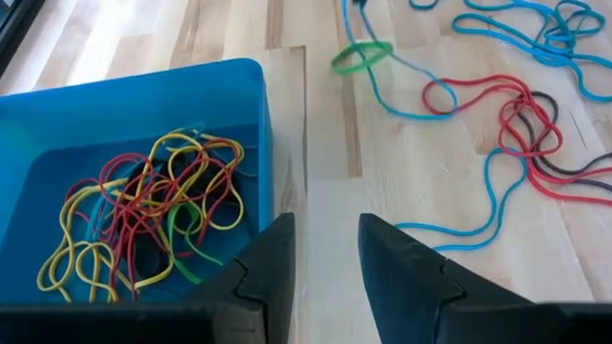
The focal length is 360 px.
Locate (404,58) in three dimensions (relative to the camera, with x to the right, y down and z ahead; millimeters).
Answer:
(91, -106, 334)

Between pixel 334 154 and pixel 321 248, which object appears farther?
pixel 334 154

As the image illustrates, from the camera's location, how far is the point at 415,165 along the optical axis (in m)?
0.279

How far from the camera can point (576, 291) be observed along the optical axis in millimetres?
224

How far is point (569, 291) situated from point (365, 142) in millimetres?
166

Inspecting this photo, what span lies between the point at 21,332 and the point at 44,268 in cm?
30.4

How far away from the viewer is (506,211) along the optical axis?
253 millimetres

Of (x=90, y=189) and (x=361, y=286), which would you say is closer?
(x=361, y=286)

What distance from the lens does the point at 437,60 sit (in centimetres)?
32.8

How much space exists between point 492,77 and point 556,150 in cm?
8.1

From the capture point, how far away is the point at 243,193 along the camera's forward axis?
11.01 inches

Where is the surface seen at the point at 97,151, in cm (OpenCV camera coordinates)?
(-19.5, -1.9, 32.5)

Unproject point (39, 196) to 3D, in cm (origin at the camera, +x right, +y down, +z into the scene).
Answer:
(-23.9, 2.2, 31.0)

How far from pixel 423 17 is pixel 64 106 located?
1.129ft

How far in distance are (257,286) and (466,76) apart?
1.019 ft

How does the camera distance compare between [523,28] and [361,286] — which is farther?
[523,28]

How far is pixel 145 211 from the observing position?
0.818 feet

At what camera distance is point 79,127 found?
31.4 cm

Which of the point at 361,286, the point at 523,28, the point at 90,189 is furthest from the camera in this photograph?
the point at 523,28

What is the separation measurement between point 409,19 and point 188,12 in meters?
0.253

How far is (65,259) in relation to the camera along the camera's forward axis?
275mm

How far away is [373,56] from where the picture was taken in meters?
0.341

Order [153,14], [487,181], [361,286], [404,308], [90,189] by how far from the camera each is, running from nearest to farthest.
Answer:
[404,308], [361,286], [487,181], [90,189], [153,14]
